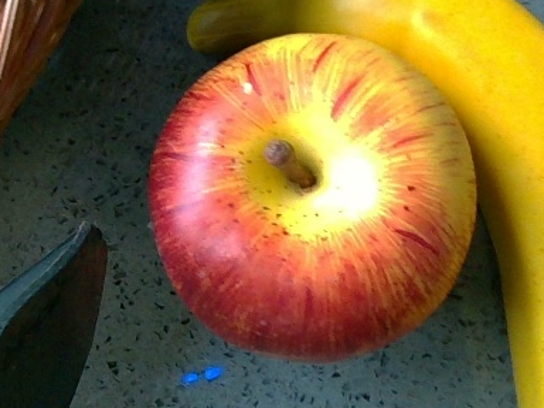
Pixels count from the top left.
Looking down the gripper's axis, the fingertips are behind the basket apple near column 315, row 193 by 17 mm.
